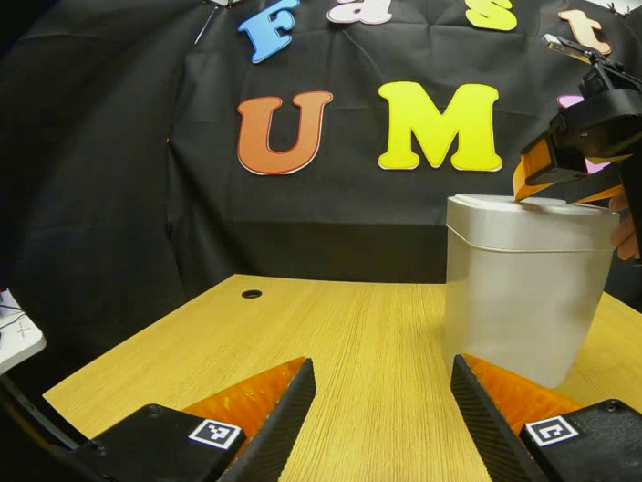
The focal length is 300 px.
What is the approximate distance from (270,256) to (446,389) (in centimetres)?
60.9

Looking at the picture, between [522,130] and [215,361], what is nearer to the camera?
[215,361]

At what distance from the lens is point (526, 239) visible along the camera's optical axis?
216mm

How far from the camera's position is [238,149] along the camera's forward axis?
2.573 feet

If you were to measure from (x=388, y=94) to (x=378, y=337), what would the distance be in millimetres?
679

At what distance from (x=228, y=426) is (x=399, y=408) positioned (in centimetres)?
29.9

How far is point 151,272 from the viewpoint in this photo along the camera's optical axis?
777mm

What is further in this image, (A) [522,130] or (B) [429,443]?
(A) [522,130]

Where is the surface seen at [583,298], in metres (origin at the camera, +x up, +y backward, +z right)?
(-0.072, -0.211, 0.273)

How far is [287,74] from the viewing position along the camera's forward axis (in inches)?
28.77

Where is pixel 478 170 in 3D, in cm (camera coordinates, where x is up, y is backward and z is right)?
(22.0, -67.4, 41.0)

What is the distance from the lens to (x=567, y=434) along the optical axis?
0.146ft

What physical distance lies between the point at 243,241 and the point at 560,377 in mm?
804

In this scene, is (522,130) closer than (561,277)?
No

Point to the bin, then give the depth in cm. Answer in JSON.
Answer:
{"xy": [522, 309], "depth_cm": 23.3}

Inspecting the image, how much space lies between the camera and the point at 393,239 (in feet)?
2.348

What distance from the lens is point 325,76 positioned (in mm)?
715

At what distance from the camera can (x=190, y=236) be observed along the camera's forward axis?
2.807 feet
